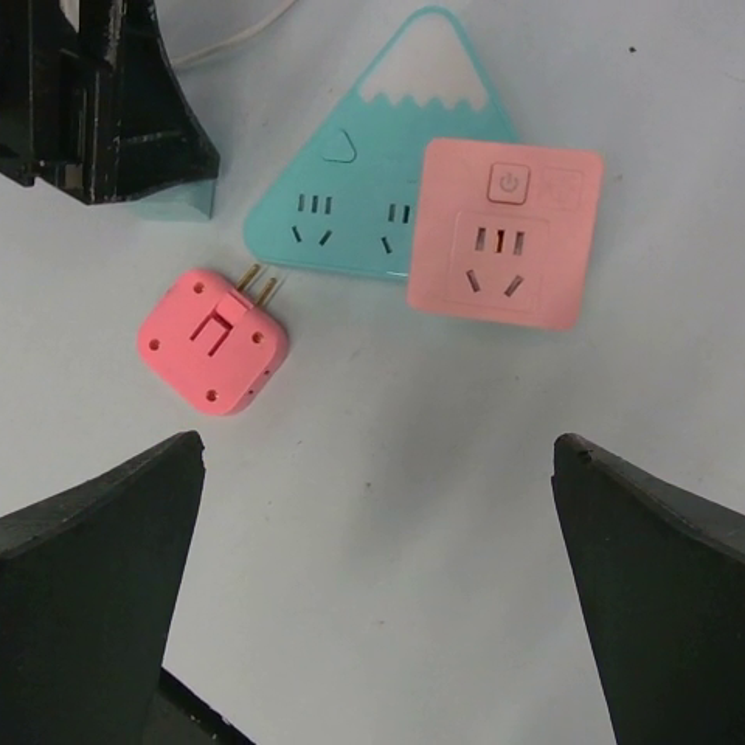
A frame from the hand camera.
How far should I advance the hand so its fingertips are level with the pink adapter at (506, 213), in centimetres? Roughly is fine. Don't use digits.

nine centimetres

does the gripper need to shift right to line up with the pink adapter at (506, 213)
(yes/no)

yes

